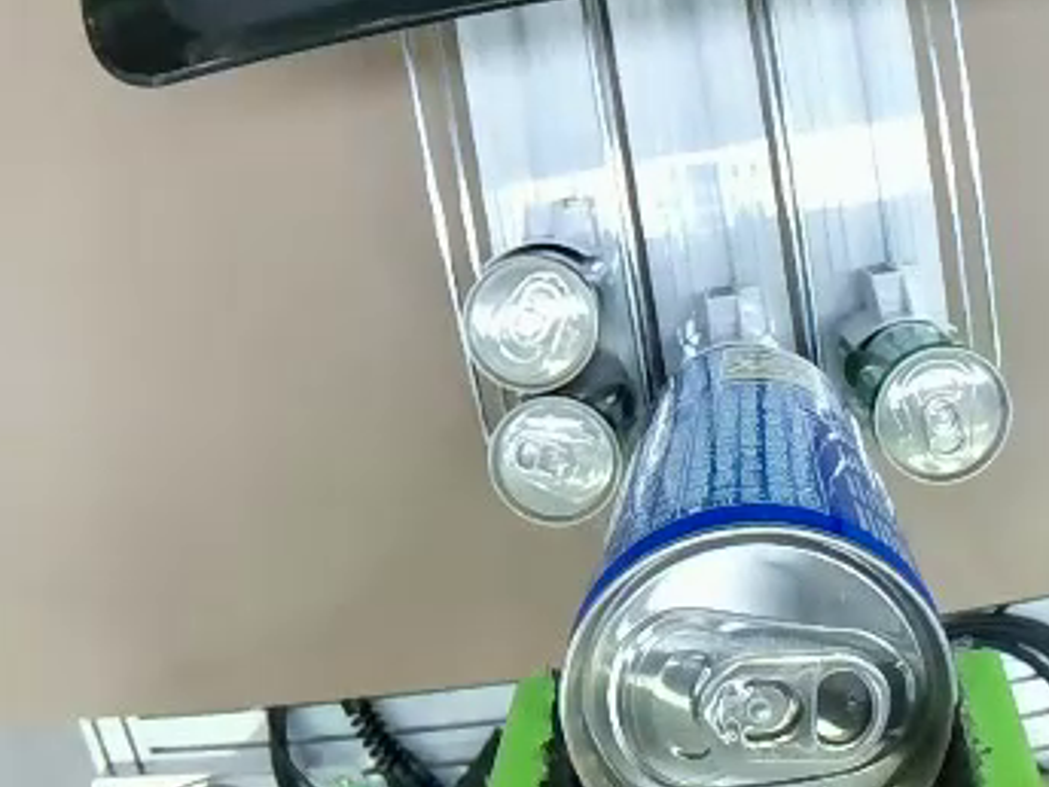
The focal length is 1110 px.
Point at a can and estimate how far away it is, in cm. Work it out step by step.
Pixel: (760, 669)
Edges: (606, 563), (953, 679)
Apparent size = sqrt((953 - 606)^2 + (679 - 563)^2) = 366 px
True size: about 4.7 cm
Distance = focal length * true size / apparent size = 1110 * 4.7 / 366 = 14.3 cm
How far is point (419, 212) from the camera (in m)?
0.527
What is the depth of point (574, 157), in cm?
51.3
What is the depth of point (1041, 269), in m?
0.527
